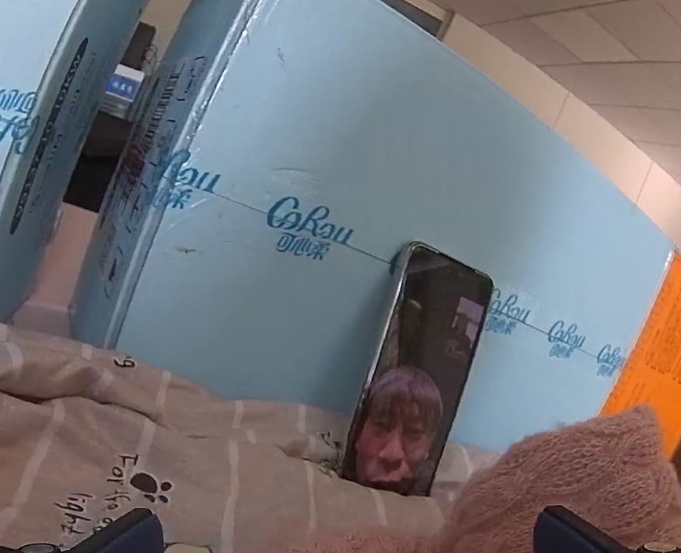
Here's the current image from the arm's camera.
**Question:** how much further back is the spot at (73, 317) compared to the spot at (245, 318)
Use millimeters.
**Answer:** My estimate is 81 millimeters.

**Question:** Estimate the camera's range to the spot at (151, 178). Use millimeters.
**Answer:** Roughly 305 millimeters from the viewpoint.

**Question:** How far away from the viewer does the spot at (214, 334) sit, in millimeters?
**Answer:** Close to 319 millimeters.

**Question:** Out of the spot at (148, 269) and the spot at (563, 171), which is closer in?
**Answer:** The spot at (148, 269) is in front.

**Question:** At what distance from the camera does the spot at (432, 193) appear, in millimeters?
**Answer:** It's 361 millimeters away.

